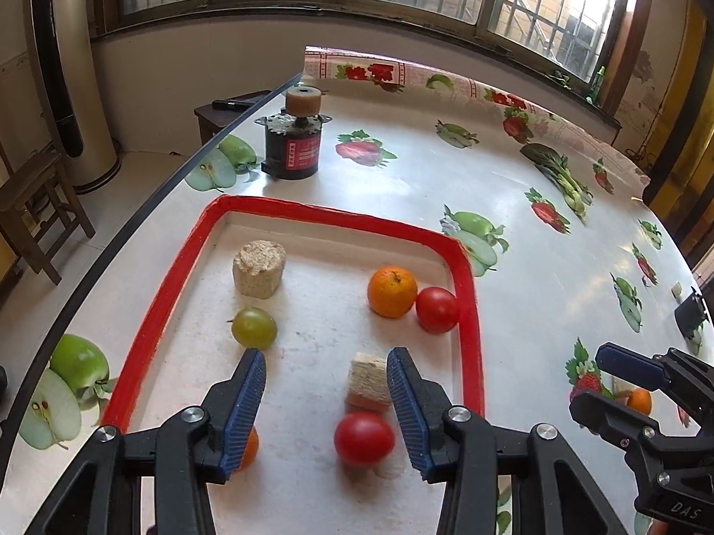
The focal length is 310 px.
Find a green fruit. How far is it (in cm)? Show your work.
Pixel: (254, 328)
Edge pixels: (235, 315), (272, 343)
Span in the image = sqrt((272 - 235)^2 + (343 - 315)^2) = 46 px
Real span: about 2.8 cm
Distance from the camera = focal length * real span / span in the image = 310 * 2.8 / 46 = 18.9 cm
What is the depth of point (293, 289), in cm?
21.9
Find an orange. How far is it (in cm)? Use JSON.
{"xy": [392, 291], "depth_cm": 19.5}
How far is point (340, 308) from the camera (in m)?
0.213
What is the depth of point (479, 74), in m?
0.930
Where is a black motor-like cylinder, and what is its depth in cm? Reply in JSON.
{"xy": [294, 148], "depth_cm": 27.5}
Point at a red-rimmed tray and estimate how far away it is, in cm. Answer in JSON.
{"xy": [161, 308], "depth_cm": 17.5}
